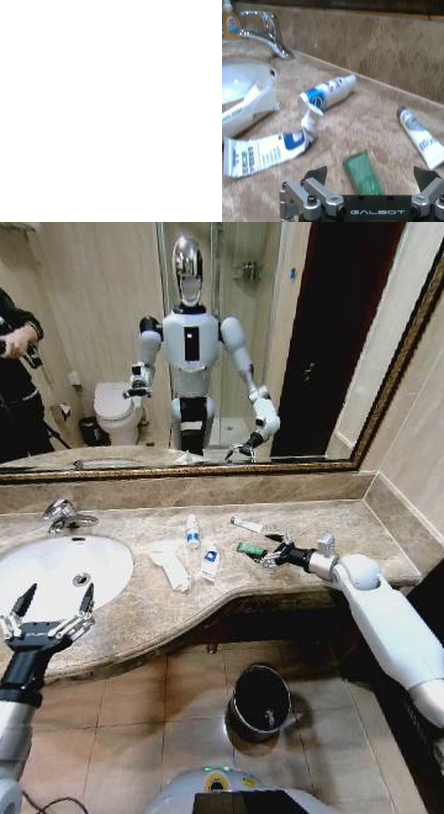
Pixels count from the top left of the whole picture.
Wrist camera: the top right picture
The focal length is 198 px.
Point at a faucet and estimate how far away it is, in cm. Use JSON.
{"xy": [265, 35], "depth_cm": 68.8}
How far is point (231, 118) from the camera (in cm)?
31.6
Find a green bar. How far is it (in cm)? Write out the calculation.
Pixel: (362, 173)
Endpoints: (350, 181), (375, 171)
Apparent size = √((375 − 350)² + (181 − 171)²) = 27 px
Real size ≈ 3.3 cm
Depth = focal length × real size ÷ apparent size = 198 × 3.3 ÷ 27 = 24.2 cm
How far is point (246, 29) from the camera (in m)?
0.659
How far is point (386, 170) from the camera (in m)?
0.273
